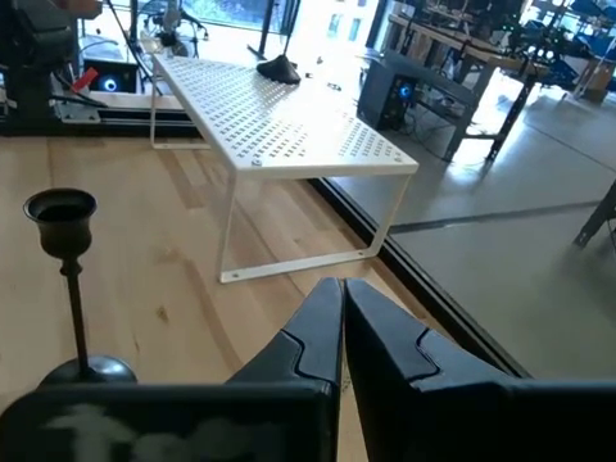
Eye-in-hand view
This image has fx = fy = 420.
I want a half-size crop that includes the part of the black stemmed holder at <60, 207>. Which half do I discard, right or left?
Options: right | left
right

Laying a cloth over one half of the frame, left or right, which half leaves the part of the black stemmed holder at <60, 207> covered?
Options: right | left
left

